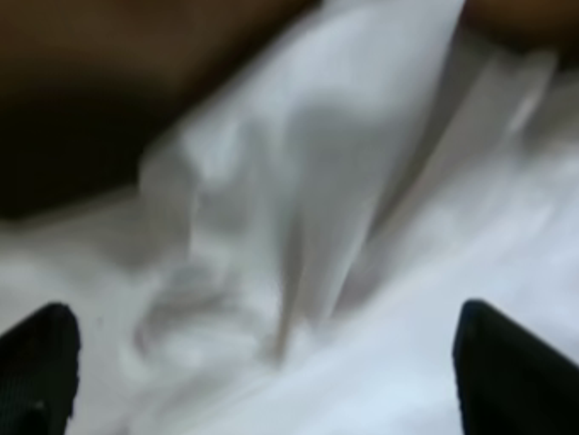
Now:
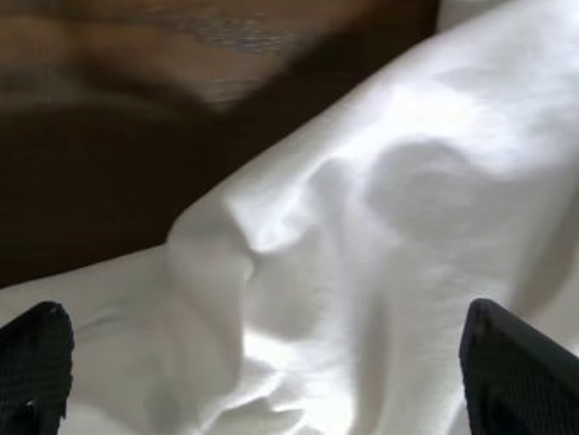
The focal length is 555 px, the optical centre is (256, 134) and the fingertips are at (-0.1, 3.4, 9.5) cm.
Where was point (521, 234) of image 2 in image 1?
[386, 162]
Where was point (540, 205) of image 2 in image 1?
[397, 142]
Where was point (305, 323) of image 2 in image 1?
[242, 231]
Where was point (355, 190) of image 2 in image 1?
[272, 137]
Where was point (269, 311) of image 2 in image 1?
[215, 223]
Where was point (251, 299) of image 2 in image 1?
[201, 214]
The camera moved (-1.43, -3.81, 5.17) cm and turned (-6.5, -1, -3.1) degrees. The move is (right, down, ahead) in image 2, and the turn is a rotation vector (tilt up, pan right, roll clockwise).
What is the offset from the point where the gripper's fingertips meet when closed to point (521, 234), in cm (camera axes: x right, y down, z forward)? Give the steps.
Match in image 1: (386, 162)
Lens distortion: small
Without the rotation = (386, 162) rotated by (6.5, 1, 3.1) degrees = (396, 106)
Parallax in y = 106 - 234 = -128 px
Pixels from centre = 106 - 134 = -28 px
Depth = (focal length * move down - pixels from centre * move ahead) / parallax = (555 * (-3.81) - (-28) * 5.17) / (-128) = (-2114.55 - (-144.76)) / (-128) = -1969.79 / (-128) = 15.4 cm
Right of the camera = (x - centre x) * depth / focal length = (521 - 256) * 15.4 / 555 = 7.4 cm
Down from the camera = (y - centre y) * depth / focal length = (234 - 134) * 15.4 / 555 = 2.8 cm
From the fingertips = (right, down, depth) - fingertips = (7.4, 2.8, 15.4) - (-0.1, 3.4, 9.5) = (7.5, -0.6, 5.9) cm
Between the fingers? no
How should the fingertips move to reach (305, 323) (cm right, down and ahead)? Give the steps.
Match in image 1: (242, 231)
Lens distortion: small
Without the rotation = (242, 231) rotated by (6.5, 1, 3.1) degrees = (248, 166)
Parallax in y = 166 - 323 = -157 px
Pixels from centre = 166 - 134 = 32 px
Depth = (focal length * move down - pixels from centre * move ahead) / parallax = (555 * (-3.81) - 32 * 5.17) / (-157) = (-2114.55 - 165.44) / (-157) = -2279.99 / (-157) = 14.5 cm
Right of the camera = (x - centre x) * depth / focal length = (305 - 256) * 14.5 / 555 = 1.3 cm
Down from the camera = (y - centre y) * depth / focal length = (323 - 134) * 14.5 / 555 = 4.9 cm
From the fingertips = (right, down, depth) - fingertips = (1.3, 4.9, 14.5) - (-0.1, 3.4, 9.5) = (1.4, 1.5, 5.0) cm
Between the fingers? no
